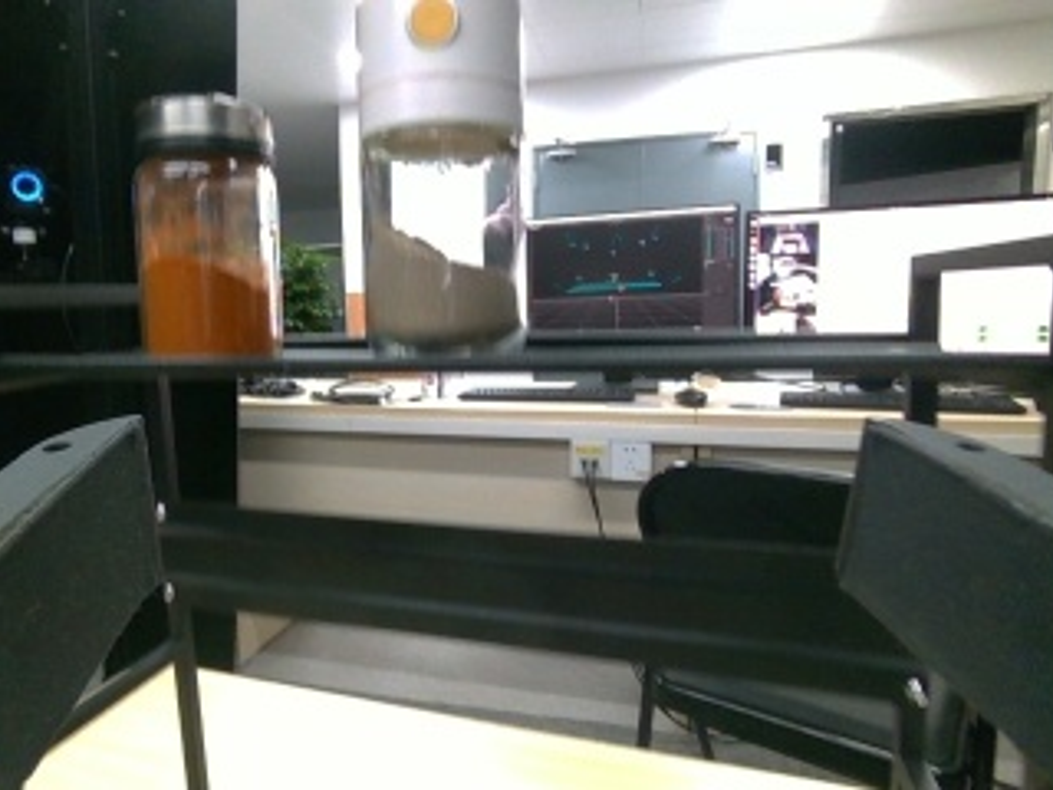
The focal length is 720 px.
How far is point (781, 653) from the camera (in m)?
0.282
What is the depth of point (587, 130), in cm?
325.7
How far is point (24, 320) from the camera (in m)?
1.509
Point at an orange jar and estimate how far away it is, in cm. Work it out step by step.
Position in the image: (205, 232)
Edge pixels: (136, 223), (278, 223)
Size in pixels = 278 - 136 = 142 px
Physical size ≈ 6.1 cm
Depth = focal length × physical size / size in pixels = 720 × 6.1 / 142 = 30.9 cm
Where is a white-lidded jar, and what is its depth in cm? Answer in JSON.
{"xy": [442, 182], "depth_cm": 25.6}
